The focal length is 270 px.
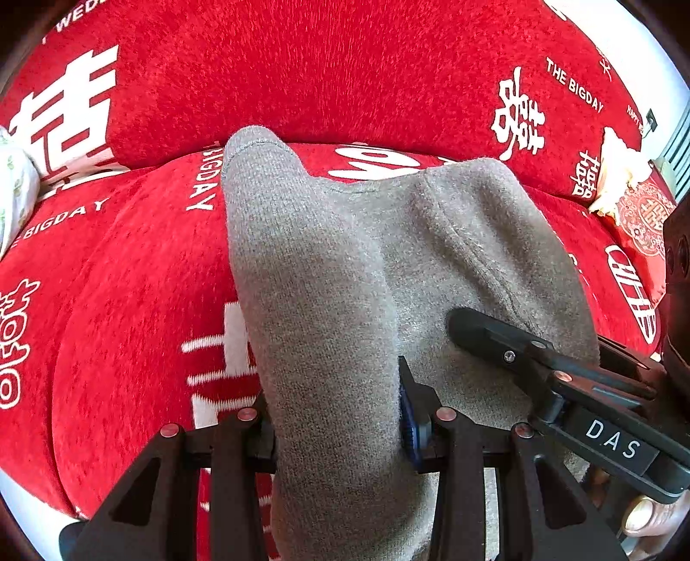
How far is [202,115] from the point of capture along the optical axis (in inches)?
11.32

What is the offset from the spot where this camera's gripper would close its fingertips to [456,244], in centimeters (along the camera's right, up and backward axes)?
(6.5, 6.4, -1.5)

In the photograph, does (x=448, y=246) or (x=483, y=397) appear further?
(x=448, y=246)

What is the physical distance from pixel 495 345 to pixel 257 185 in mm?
130

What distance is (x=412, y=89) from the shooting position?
0.31 meters

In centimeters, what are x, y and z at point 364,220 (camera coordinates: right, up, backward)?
(1.1, 4.4, -15.6)

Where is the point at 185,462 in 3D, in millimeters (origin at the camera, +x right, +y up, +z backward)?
(-50, -52, -59)

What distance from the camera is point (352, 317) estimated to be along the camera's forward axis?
0.315 feet

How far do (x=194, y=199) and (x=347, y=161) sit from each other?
223 mm

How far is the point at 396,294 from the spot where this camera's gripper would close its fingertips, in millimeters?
43

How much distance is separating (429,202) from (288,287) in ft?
0.37

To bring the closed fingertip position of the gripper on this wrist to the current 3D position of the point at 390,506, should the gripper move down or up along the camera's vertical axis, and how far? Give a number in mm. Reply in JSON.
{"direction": "down", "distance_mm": 40}

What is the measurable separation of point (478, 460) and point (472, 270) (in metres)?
0.11

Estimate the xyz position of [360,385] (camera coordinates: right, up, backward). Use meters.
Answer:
(0.005, -0.030, -0.085)

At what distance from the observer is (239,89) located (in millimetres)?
271

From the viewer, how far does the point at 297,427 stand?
7.5 centimetres

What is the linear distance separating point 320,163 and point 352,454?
363mm

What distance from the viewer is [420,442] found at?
7.2cm

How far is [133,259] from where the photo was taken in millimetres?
202

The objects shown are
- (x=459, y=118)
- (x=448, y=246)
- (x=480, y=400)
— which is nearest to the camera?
(x=480, y=400)

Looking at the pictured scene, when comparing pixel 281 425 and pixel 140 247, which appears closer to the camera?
pixel 281 425

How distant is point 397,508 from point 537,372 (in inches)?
2.81

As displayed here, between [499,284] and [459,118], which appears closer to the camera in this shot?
[499,284]

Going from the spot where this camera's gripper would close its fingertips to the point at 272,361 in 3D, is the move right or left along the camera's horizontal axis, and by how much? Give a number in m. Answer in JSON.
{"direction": "left", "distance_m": 0.025}

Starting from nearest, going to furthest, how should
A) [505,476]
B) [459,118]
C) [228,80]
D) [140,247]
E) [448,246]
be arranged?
[505,476] < [448,246] < [140,247] < [228,80] < [459,118]

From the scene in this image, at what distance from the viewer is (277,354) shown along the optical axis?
8.7cm

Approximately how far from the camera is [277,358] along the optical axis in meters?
0.09
